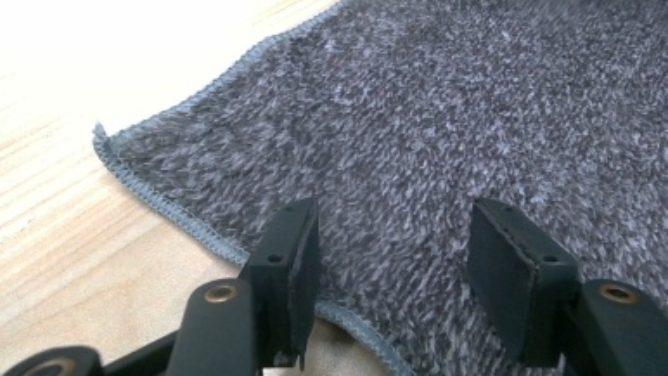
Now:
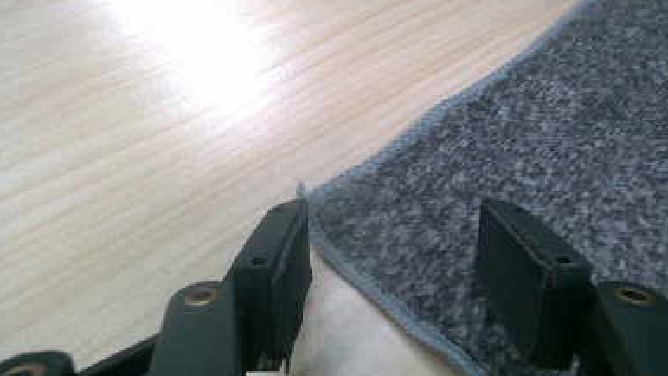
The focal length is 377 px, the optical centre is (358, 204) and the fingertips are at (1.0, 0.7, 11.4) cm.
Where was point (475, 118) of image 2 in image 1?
[298, 52]
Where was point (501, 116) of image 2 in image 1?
[327, 49]
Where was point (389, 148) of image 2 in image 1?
[209, 87]
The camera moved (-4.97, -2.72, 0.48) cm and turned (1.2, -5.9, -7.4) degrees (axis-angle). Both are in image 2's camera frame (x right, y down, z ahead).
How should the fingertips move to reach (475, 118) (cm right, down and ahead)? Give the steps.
Match in image 1: (298, 52)
Lens distortion: small
With the camera's turn undone = (298, 52) rotated by (-1.2, 5.9, 7.4) degrees = (357, 58)
Shift in x = 357 − 475 = -118 px
Pixels from centre = 357 − 358 = -1 px
Depth = (focal length × move right − pixels from centre × move ahead) ÷ shift = (377 × (-4.97) − (-1) × 0.48) ÷ (-118) = (-1873.69 − (-0.48)) ÷ (-118) = -1873.21 ÷ (-118) = 15.9 cm
Right of the camera = (x − centre x) × depth ÷ focal length = (475 − 358) × 15.9 ÷ 377 = 4.9 cm
Down from the camera = (y − centre y) × depth ÷ focal length = (118 − 204) × 15.9 ÷ 377 = -3.6 cm
From the fingertips = (right, down, depth) − fingertips = (4.9, -3.6, 15.9) − (1.0, 0.7, 11.4) = (3.9, -4.3, 4.5) cm
Between the fingers? no
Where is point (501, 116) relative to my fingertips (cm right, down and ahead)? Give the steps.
Match in image 1: (327, 49)
Lens distortion: small
With the camera's turn undone = (327, 49) rotated by (-1.2, 5.9, 7.4) degrees = (385, 58)
Shift in x = 385 − 501 = -116 px
Pixels from centre = 385 − 358 = 27 px
Depth = (focal length × move right − pixels from centre × move ahead) ÷ shift = (377 × (-4.97) − 27 × 0.48) ÷ (-116) = (-1873.69 − 12.96) ÷ (-116) = -1886.65 ÷ (-116) = 16.3 cm
Right of the camera = (x − centre x) × depth ÷ focal length = (501 − 358) × 16.3 ÷ 377 = 6.2 cm
Down from the camera = (y − centre y) × depth ÷ focal length = (116 − 204) × 16.3 ÷ 377 = -3.8 cm
From the fingertips = (right, down, depth) − fingertips = (6.2, -3.8, 16.3) − (1.0, 0.7, 11.4) = (5.2, -4.5, 4.9) cm
Between the fingers? no
